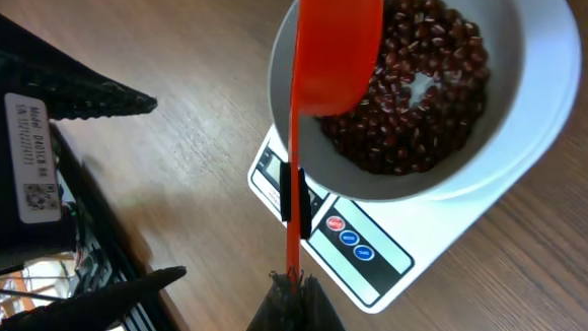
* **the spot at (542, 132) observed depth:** 15.7 centimetres
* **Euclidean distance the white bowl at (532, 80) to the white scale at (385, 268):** 13.8 centimetres
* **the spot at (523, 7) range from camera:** 15.6 centimetres
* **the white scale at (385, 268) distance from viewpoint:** 22.0 centimetres
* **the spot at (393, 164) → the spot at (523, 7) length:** 9.8 centimetres
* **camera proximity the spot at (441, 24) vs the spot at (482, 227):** The spot at (441, 24)
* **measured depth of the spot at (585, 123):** 17.4 centimetres
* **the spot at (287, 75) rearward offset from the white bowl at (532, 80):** 4.0 centimetres
